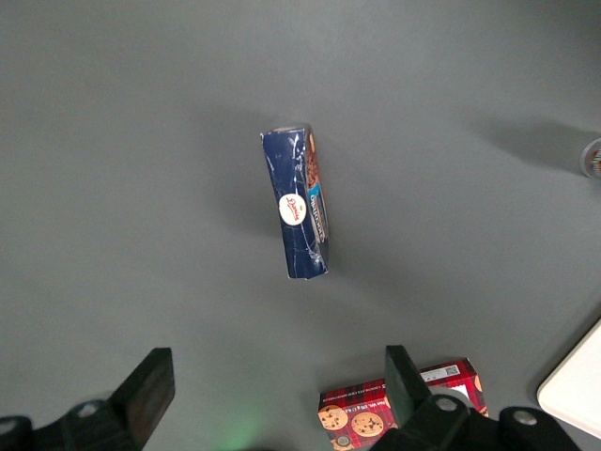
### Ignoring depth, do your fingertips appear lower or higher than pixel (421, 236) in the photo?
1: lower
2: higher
1

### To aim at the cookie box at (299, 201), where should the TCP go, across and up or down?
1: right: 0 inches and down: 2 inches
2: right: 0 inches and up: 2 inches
2

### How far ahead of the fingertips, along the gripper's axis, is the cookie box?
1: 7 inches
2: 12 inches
1

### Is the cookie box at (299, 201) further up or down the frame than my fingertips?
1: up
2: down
1

